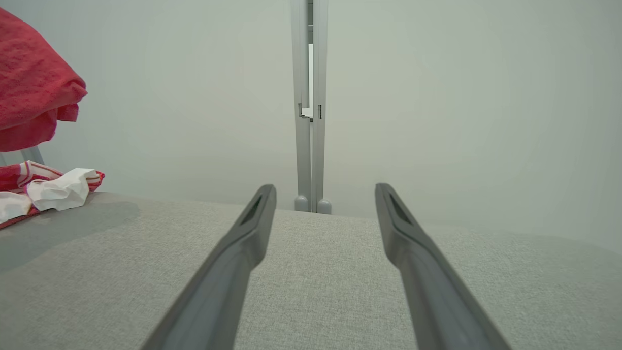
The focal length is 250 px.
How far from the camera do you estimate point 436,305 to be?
0.199 ft

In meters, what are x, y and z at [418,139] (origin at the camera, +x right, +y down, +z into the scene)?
(0.260, -0.084, 0.597)

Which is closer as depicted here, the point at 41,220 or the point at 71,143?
the point at 41,220

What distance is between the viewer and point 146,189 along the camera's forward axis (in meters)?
0.855

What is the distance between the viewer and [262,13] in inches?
22.26

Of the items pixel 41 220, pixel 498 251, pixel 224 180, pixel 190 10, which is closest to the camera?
pixel 498 251

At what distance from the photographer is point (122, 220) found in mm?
387

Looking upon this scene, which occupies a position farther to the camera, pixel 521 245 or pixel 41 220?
pixel 41 220

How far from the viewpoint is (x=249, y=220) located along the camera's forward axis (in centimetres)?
8.8

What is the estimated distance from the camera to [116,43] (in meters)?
0.669

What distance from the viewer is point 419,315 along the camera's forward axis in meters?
0.065

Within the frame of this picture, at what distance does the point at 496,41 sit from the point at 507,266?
17.81 inches

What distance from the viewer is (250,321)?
22.6 centimetres

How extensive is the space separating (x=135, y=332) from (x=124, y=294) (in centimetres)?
5.3

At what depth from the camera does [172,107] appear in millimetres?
714

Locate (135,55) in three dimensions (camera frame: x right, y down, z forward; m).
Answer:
(-0.480, -0.326, 0.672)

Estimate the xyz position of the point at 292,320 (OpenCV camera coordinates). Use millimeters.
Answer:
(-17, 132, 227)

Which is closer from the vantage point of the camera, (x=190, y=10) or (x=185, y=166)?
(x=190, y=10)

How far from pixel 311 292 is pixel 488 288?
0.624 feet

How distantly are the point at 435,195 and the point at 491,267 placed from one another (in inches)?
14.54

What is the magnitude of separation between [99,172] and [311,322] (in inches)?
22.36

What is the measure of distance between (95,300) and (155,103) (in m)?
0.624

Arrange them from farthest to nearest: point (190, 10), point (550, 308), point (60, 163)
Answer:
1. point (60, 163)
2. point (190, 10)
3. point (550, 308)
